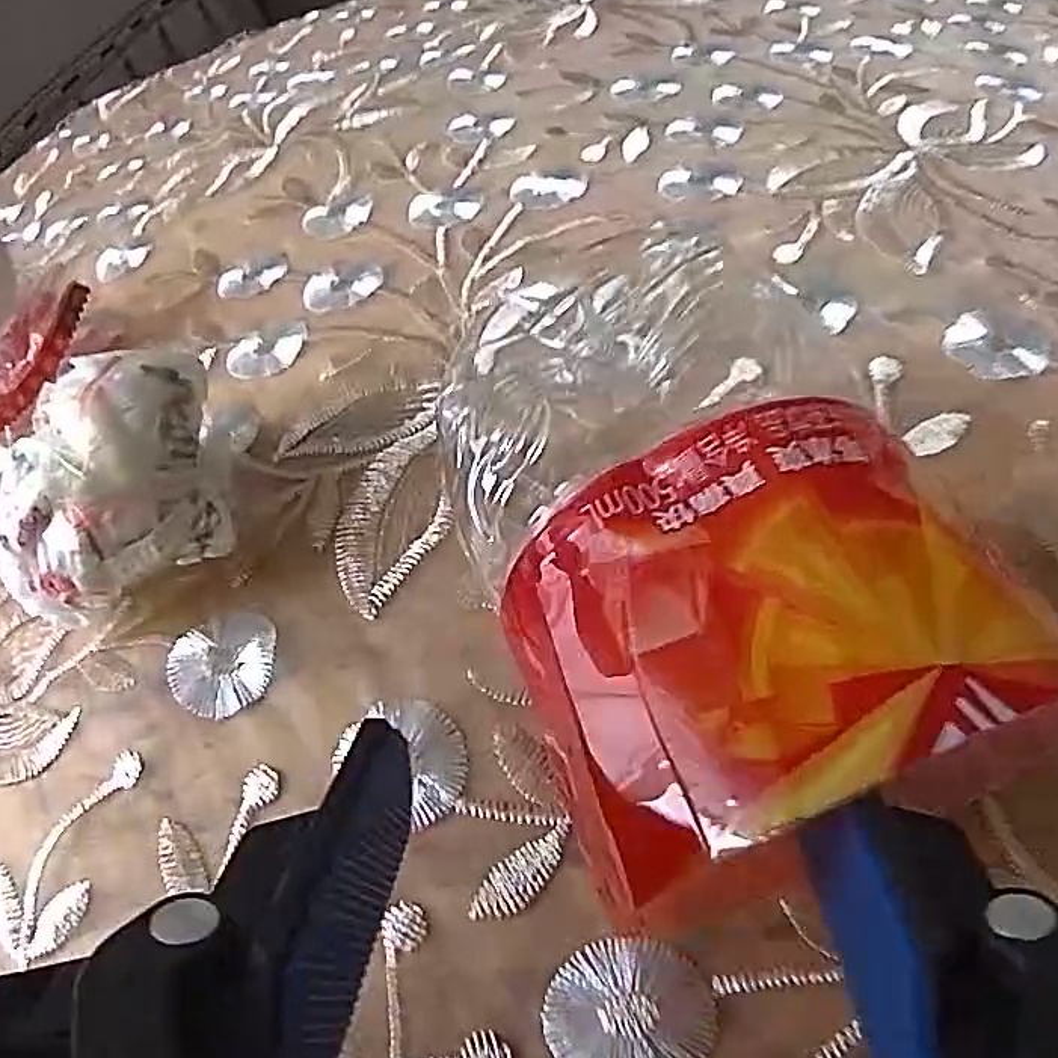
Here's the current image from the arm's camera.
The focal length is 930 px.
Give your best guess for how wide the red-orange wrapper at [749, 633] is. (in mm) No need to be exact. Leave out the unit.

60

Compute the depth of the red-orange wrapper at [749, 633] in camera coordinates. (in mm) No need to be exact. Leave out the unit.

105

